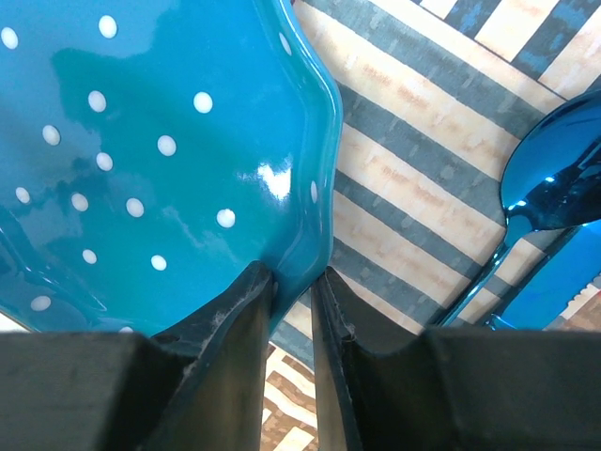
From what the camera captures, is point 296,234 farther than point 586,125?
Yes

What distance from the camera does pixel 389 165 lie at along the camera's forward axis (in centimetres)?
13.6

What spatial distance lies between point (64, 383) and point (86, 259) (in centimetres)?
16.2

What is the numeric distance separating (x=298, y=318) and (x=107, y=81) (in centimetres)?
12.5

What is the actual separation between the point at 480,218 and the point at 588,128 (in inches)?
1.80

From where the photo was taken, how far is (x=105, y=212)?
0.160m

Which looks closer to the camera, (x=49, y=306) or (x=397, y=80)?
(x=397, y=80)

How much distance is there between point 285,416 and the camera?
192 mm

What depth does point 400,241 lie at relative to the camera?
0.145 m

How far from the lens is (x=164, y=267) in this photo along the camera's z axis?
0.534ft

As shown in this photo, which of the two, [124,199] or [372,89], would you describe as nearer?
[372,89]

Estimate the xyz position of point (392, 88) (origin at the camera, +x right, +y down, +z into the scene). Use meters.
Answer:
(0.033, -0.046, 0.126)

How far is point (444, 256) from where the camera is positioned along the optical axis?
14.3cm

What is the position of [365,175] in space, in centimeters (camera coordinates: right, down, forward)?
(2.5, -1.8, 13.9)

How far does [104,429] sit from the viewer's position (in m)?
0.032

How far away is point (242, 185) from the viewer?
14.2cm

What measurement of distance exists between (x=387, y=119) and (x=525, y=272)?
78 mm
